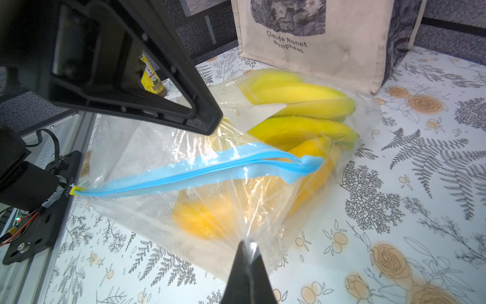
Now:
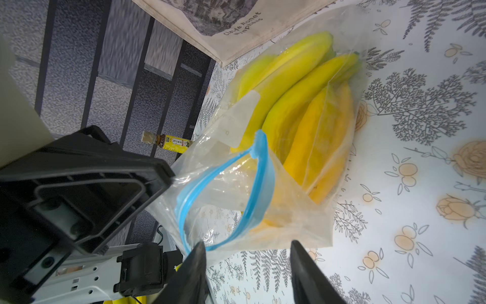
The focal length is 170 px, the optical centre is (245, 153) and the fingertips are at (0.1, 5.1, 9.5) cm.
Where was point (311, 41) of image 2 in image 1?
[341, 98]
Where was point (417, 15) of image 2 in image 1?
[396, 143]
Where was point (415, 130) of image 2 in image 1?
[359, 213]
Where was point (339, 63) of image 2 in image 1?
[347, 132]
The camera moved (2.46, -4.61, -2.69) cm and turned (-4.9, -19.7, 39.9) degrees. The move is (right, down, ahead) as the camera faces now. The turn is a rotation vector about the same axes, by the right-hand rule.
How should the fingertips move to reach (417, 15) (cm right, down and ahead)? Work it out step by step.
Match in image 1: (396, 143)
Lens distortion: small, but non-square pixels can throw off triangulation
Depth by eye ≈ 17.5 cm
Right of the camera ≈ 17.8 cm
Down from the camera ≈ -13.3 cm
From the fingertips = (right, down, depth) - fingertips = (17.8, -13.3, 17.5) - (0.1, 5.1, 9.5) = (17.7, -18.4, 8.0) cm
Would the fingertips close on that exact spot? no
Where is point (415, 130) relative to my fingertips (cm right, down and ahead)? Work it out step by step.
Match in image 1: (359, 213)
Lens distortion: small
With the camera's turn undone = (359, 213) rotated by (4.9, 19.7, -39.9) degrees = (484, 72)
Disparity in x = 484 - 415 = 69 px
Pixels from centre = 484 - 245 = 239 px
Depth = (focal length * move right - pixels from centre * move ahead) / disparity = (170 * 2.46 - 239 * (-2.69)) / 69 = (418.2 - (-642.91)) / 69 = 1061.11 / 69 = 15.4 cm
Right of the camera ≈ 15.5 cm
Down from the camera ≈ -1.9 cm
From the fingertips = (right, down, depth) - fingertips = (15.5, -1.9, 15.4) - (0.1, 5.1, 9.5) = (15.4, -7.0, 5.9) cm
Would the fingertips close on that exact spot? no
